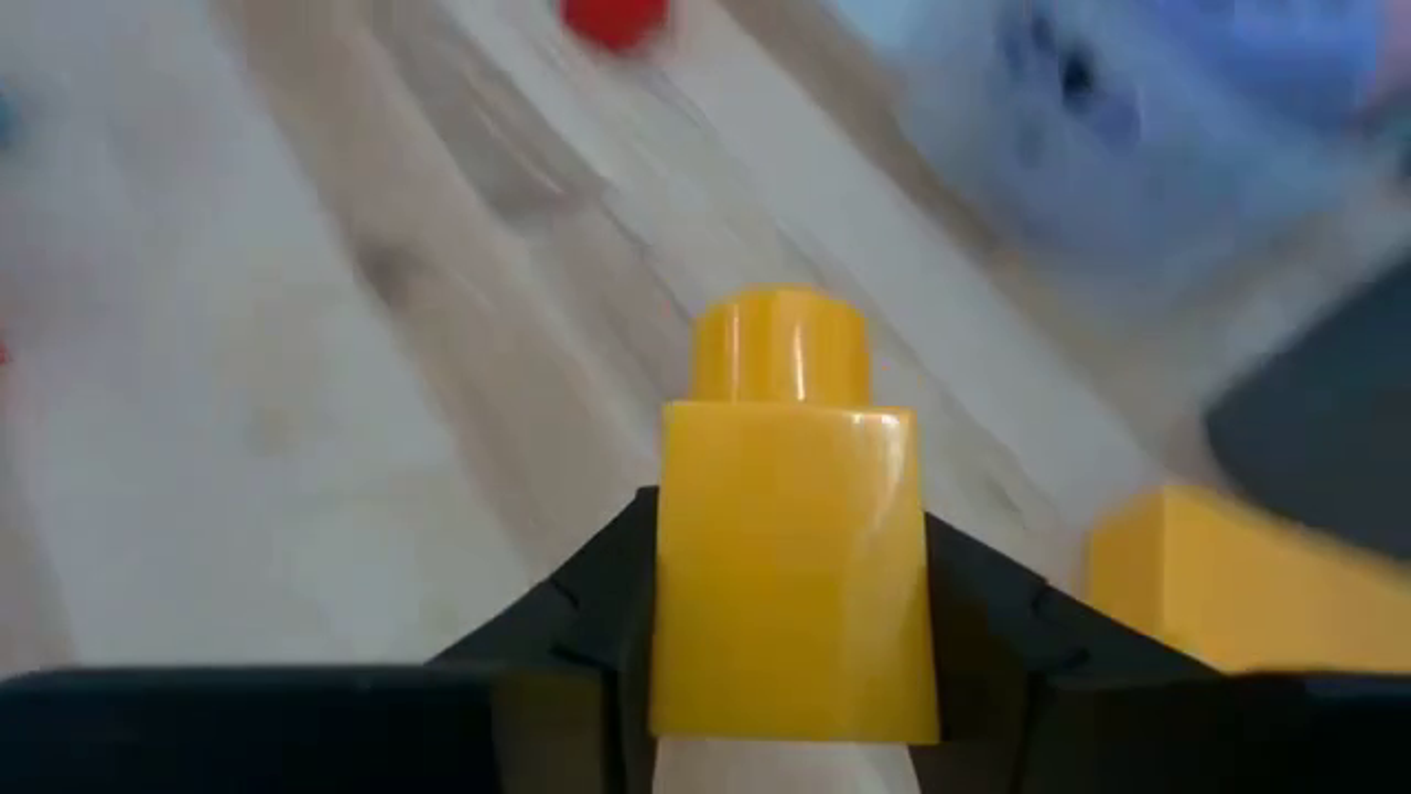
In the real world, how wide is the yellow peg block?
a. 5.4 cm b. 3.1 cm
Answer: b. 3.1 cm
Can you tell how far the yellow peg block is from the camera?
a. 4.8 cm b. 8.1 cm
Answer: b. 8.1 cm
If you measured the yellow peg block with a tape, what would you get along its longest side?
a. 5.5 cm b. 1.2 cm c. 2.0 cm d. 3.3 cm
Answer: a. 5.5 cm
